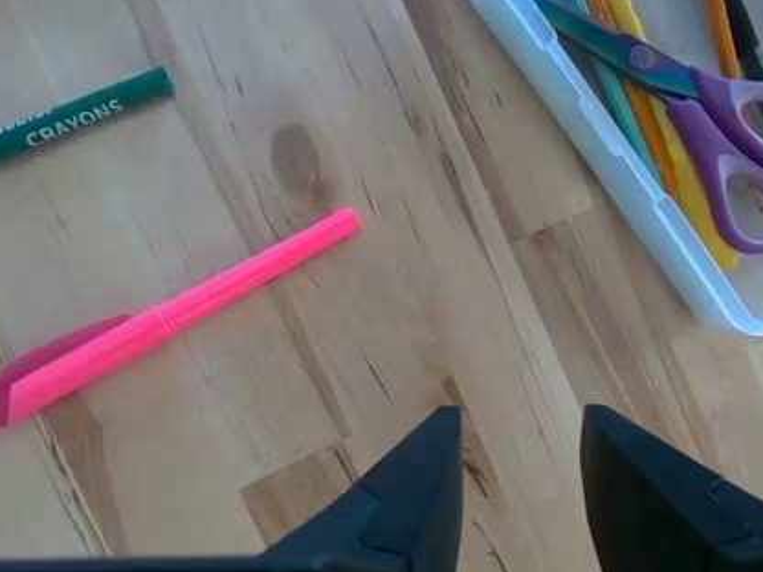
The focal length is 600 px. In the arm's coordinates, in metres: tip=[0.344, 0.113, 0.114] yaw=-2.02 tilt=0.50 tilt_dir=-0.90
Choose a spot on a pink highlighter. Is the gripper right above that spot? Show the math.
Pink highlighter: pixel (164, 325)
Where the gripper would land: (417, 400)
Error right in the picture ≈ -0.088 m
Error up in the picture ≈ 0.026 m
Picture right, in the arm's axes = (cos(yaw), sin(yaw)) = (cos(-2.02), sin(-2.02)) = (-0.434, -0.901)
Picture up, in the arm's axes = (-sin(yaw), cos(yaw)) = (0.901, -0.434)
Move = error right × picture right + error up × picture up = -0.088 × (-0.434, -0.901) + 0.026 × (0.901, -0.434) = (0.062, 0.068) m
Goal = tip + move = (0.344, 0.113) + (0.062, 0.068) = (0.406, 0.181) m
Length of the move = √(0.062² + 0.068²) = 0.092 m
Lined up (within 0.02 m)? 0.092 ≥ 0.02, so no
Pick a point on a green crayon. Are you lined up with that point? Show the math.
Green crayon: pixel (54, 120)
Where the gripper would land: (417, 400)
Error right in the picture ≈ -0.125 m
Error up in the picture ≈ 0.094 m
Picture right, in the arm's axes = (cos(yaw), sin(yaw)) = (cos(-2.02), sin(-2.02)) = (-0.434, -0.901)
Picture up, in the arm's axes = (-sin(yaw), cos(yaw)) = (0.901, -0.434)
Move = error right × picture right + error up × picture up = -0.125 × (-0.434, -0.901) + 0.094 × (0.901, -0.434) = (0.139, 0.072) m
Goal = tip + move = (0.344, 0.113) + (0.139, 0.072) = (0.483, 0.185) m
Length of the move = √(0.139² + 0.072²) = 0.157 m
Lined up (within 0.02 m)? 0.157 ≥ 0.02, so no
